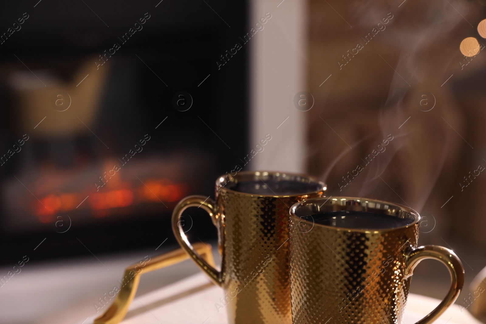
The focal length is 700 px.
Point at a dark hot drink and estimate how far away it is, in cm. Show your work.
Position in the image: (358, 220)
Endpoints: (302, 218), (412, 222)
Size in the image = √((412 - 302)² + (222 - 218)²) = 110 px
Real size ≈ 6.9 cm
Depth = focal length × real size / size in the image = 700 × 6.9 / 110 = 43.9 cm
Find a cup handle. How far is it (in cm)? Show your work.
Position in the image: (183, 238)
Endpoints: (186, 196), (217, 285)
Size in the image = √((217 - 186)² + (285 - 196)²) = 94 px
Real size ≈ 6.5 cm
Depth = focal length × real size / size in the image = 700 × 6.5 / 94 = 48.4 cm
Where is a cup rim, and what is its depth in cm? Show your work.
Position in the image: (359, 202)
Endpoints: (289, 208), (420, 217)
Size in the image = √((420 - 289)² + (217 - 208)²) = 131 px
Real size ≈ 7.9 cm
Depth = focal length × real size / size in the image = 700 × 7.9 / 131 = 42.2 cm
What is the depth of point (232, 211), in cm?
45.3
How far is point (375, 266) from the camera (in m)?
0.392
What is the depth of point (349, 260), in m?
0.392
